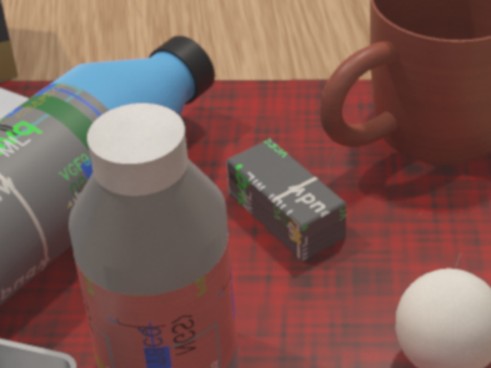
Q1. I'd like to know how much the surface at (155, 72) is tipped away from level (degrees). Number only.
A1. 36

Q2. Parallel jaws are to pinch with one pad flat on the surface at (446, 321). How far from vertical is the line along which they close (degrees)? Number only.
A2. 39

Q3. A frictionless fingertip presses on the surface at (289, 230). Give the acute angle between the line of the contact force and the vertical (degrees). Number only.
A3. 90

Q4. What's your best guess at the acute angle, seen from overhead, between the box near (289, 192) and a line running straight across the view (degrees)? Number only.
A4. 55

